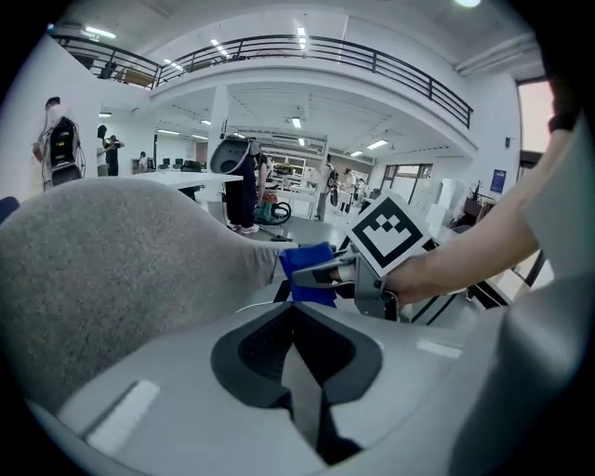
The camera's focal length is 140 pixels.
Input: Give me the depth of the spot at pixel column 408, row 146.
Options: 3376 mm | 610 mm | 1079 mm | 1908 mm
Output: 3376 mm
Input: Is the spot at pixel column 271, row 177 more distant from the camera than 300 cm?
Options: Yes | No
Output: No
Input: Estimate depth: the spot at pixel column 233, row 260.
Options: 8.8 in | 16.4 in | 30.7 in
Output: 8.8 in
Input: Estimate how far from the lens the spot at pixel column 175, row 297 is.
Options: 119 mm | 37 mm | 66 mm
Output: 119 mm
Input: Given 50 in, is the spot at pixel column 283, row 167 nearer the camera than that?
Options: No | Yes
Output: No
